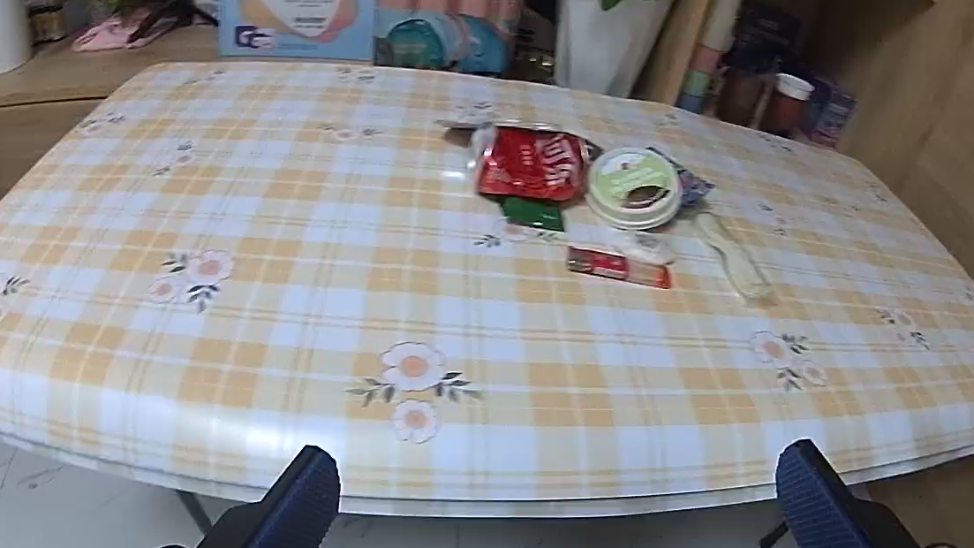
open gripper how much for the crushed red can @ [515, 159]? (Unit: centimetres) 10 centimetres
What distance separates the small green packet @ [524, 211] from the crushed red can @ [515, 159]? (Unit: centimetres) Around 5 centimetres.
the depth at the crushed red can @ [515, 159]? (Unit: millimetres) Its depth is about 465 millimetres.
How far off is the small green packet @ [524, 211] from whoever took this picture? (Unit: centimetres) Its depth is about 45 centimetres.
